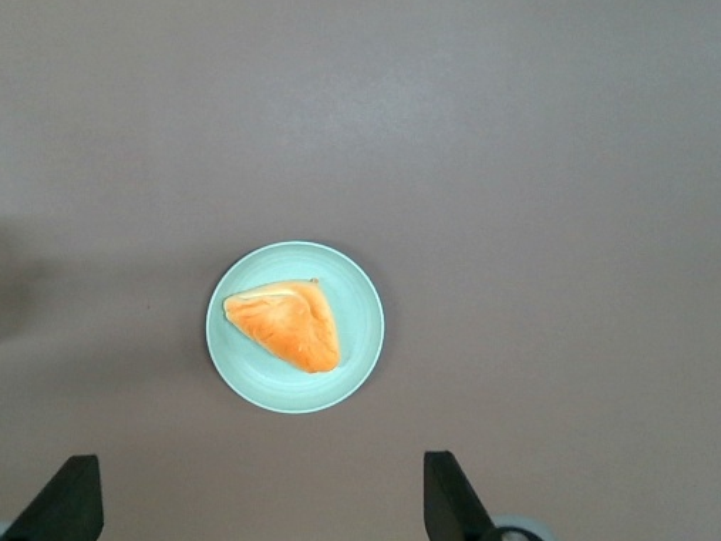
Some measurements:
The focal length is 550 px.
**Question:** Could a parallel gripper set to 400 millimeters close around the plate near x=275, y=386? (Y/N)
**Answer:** Y

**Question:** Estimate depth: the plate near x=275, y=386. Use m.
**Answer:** 0.636 meters

